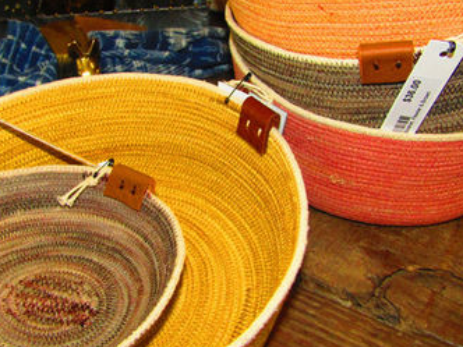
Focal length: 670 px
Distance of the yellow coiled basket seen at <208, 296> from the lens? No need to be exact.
40 cm
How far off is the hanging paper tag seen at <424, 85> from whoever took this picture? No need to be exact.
36 cm
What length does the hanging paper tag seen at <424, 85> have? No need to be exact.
6 cm
